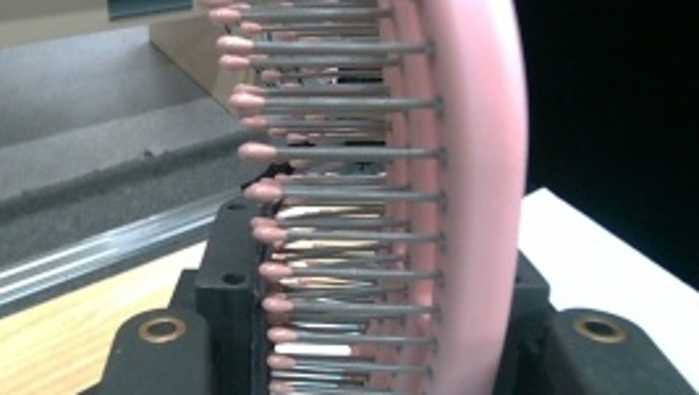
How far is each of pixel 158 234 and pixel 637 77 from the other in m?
0.947

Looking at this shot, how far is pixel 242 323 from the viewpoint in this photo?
0.079 metres

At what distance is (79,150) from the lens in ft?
4.577

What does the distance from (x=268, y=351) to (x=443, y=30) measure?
2.06 inches

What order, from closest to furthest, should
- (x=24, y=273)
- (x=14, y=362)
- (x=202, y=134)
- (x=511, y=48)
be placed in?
(x=511, y=48)
(x=14, y=362)
(x=24, y=273)
(x=202, y=134)

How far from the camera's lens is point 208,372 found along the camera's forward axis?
0.212 feet

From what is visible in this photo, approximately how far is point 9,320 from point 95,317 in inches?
2.00

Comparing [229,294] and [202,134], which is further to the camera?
[202,134]

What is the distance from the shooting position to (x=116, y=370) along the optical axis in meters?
0.063

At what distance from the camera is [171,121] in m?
1.564

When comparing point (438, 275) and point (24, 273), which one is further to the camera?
point (24, 273)

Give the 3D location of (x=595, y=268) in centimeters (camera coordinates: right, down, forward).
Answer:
(17.7, 5.2, 43.3)

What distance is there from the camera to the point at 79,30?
3.950 ft

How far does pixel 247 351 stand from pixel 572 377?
0.042 m

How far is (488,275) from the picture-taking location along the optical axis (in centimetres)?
7.0

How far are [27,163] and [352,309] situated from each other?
1.473 metres

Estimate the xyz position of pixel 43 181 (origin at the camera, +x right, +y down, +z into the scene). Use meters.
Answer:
(-0.730, -0.038, 1.280)

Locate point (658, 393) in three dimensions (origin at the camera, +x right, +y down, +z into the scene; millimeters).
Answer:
(33, 21, 65)

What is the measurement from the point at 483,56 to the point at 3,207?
1.379m

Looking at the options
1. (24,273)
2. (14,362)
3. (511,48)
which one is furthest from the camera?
(24,273)

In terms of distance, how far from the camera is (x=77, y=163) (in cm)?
135.2

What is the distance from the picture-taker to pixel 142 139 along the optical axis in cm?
147.5

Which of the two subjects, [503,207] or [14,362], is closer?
[503,207]
